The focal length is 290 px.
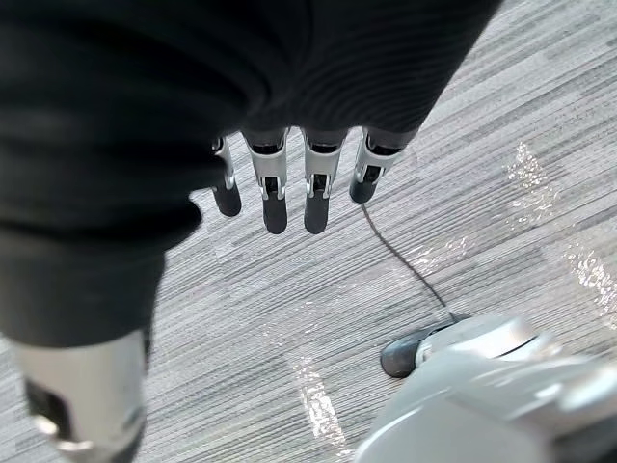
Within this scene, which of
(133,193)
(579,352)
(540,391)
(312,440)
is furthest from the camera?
(312,440)

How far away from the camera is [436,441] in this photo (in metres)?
0.159

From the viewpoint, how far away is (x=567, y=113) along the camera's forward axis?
498mm

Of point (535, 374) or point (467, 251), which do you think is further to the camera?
point (467, 251)

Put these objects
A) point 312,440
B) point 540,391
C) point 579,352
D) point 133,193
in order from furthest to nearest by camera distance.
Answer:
1. point 312,440
2. point 579,352
3. point 540,391
4. point 133,193

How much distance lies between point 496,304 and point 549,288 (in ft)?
0.270

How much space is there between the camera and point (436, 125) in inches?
22.11

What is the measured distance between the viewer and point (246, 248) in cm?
65.2

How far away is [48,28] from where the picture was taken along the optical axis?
0.092 ft

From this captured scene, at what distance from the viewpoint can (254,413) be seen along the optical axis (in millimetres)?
589

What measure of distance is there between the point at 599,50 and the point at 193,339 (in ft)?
3.199

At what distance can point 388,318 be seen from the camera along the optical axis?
532 millimetres

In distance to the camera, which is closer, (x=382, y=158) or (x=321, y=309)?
(x=382, y=158)

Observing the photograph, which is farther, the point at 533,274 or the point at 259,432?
the point at 259,432

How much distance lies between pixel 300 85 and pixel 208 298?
66.3 centimetres

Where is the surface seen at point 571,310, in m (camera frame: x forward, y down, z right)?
(0.454, 0.110, 0.429)

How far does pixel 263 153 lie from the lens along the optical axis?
0.386ft

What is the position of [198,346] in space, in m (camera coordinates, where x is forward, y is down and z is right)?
(0.654, 0.238, -0.231)

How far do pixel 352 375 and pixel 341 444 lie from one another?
123mm

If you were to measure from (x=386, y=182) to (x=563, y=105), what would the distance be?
0.325 metres

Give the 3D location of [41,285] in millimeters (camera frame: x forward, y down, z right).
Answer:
(45, 7, -41)

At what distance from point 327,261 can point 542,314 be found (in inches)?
14.38

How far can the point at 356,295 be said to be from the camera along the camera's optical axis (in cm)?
55.7
